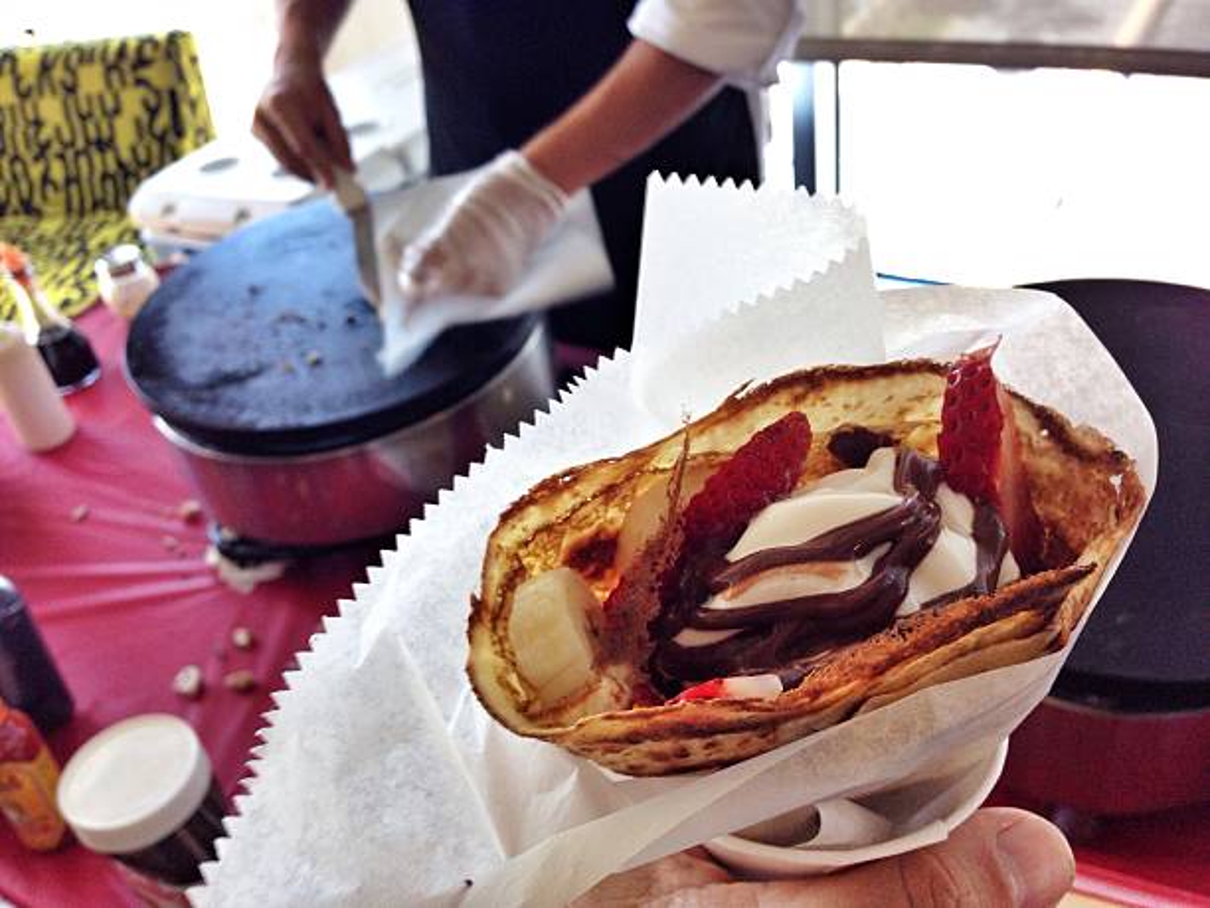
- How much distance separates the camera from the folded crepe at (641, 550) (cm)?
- 30.2 centimetres
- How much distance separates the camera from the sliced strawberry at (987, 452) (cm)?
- 29.8 centimetres
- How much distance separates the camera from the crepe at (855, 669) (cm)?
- 27.2 centimetres
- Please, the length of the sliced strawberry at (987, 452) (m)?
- 0.041 metres
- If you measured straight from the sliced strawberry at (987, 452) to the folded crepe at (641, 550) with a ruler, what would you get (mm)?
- 67 millimetres
